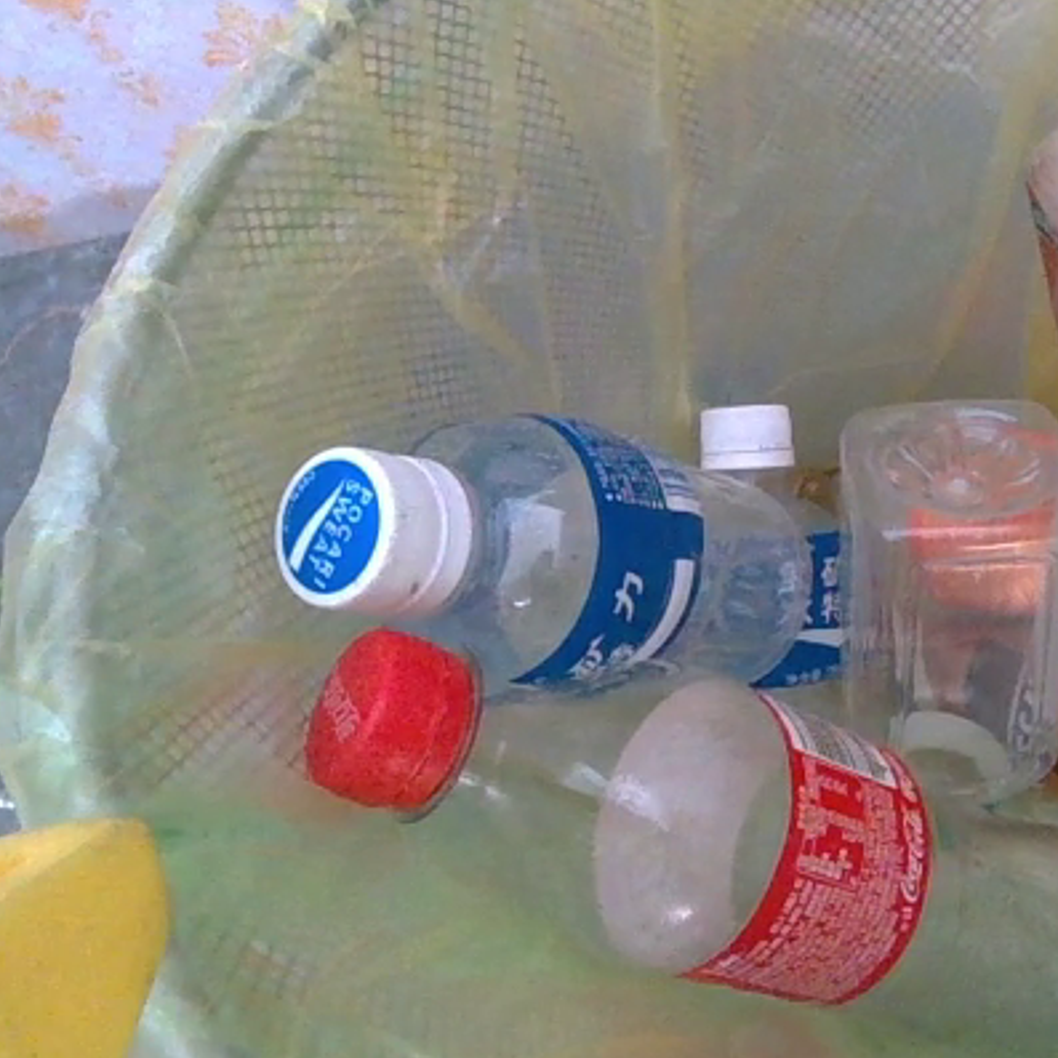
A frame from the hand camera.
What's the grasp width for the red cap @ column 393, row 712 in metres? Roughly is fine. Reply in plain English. The red cap @ column 393, row 712 measures 0.03 metres across.
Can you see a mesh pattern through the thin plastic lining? Yes, you can
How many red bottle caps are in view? One
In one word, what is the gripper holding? Nothing
